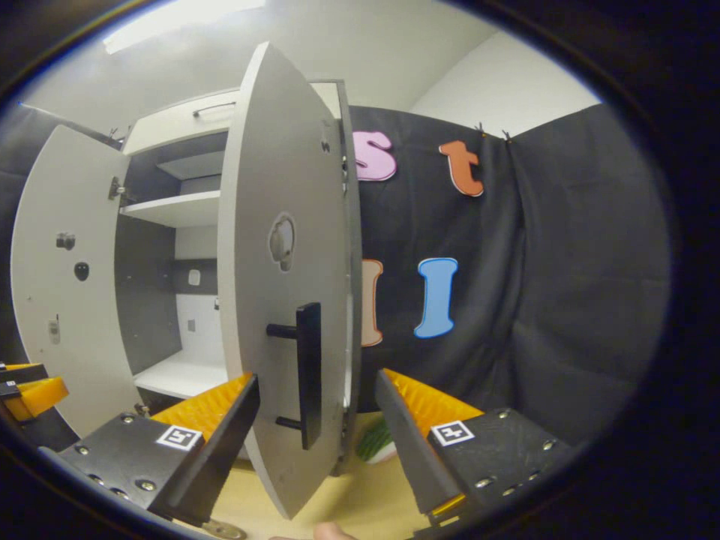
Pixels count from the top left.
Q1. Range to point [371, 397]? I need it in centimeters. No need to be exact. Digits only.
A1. 76

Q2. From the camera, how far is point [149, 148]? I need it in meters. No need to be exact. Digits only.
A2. 0.30

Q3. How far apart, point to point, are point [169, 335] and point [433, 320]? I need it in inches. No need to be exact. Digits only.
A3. 33

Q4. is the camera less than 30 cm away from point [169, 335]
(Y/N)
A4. N

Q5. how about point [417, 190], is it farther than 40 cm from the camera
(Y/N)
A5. Y

